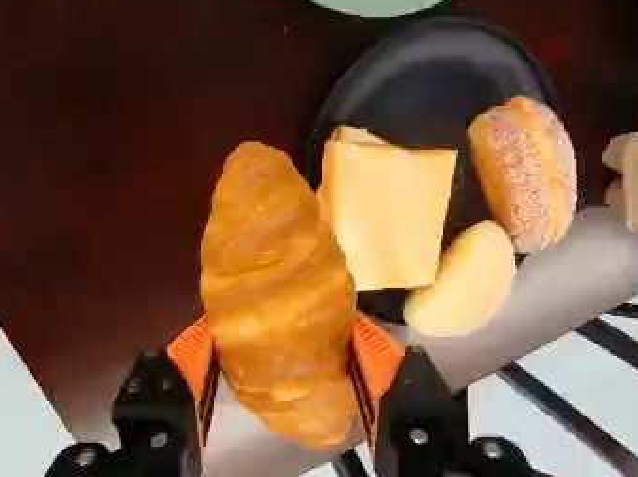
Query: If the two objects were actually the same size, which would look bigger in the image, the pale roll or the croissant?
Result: The croissant.
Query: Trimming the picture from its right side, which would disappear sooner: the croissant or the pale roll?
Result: The pale roll.
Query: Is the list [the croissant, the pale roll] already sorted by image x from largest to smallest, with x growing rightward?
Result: No.
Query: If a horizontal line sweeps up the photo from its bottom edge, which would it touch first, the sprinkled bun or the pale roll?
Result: The pale roll.
